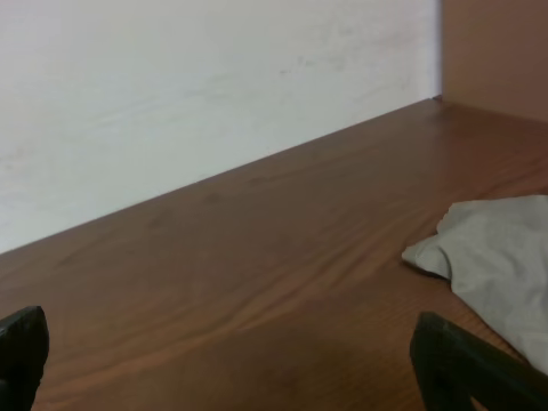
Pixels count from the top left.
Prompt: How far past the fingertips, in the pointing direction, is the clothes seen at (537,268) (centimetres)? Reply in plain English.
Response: Projected onto the approach axis, the distance from the fingertips to the clothes seen at (537,268) comes to 15.5 centimetres.

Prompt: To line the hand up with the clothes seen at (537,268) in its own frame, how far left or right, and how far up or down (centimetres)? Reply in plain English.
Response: Aligning the claw with the clothes seen at (537,268) in gripper coordinates takes 22.5 centimetres to the right and 8.4 centimetres down.

